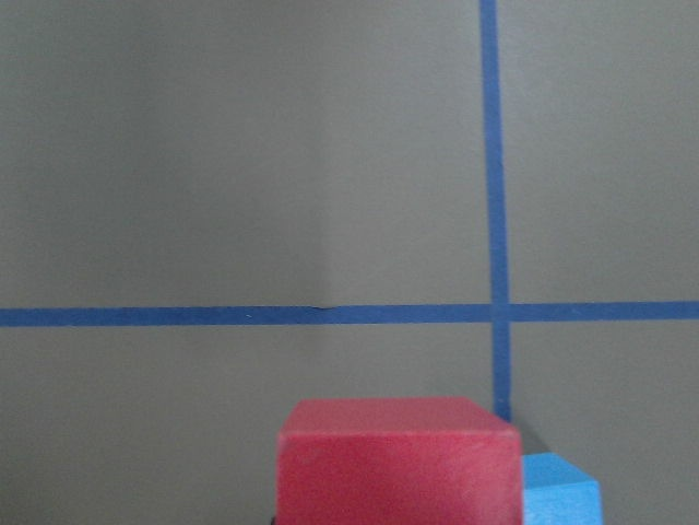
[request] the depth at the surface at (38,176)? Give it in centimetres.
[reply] Its depth is about 27.7 centimetres.
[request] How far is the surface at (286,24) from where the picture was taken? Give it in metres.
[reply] That's 0.287 metres.
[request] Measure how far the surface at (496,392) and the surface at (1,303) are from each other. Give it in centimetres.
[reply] Roughly 27.0 centimetres in a straight line.
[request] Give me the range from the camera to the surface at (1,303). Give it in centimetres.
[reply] I'd estimate 27.1 centimetres.
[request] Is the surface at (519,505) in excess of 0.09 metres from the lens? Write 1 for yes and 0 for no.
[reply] 1
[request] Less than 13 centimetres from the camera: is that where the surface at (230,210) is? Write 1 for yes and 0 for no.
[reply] 0
